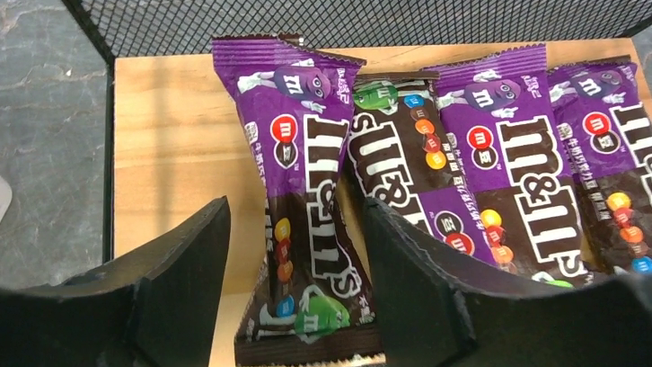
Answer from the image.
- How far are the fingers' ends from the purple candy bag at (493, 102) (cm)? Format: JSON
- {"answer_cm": 10.9}
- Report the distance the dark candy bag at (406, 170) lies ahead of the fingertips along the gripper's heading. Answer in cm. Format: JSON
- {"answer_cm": 1.9}
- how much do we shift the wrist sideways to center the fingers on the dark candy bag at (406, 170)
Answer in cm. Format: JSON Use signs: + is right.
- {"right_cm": 4.7}
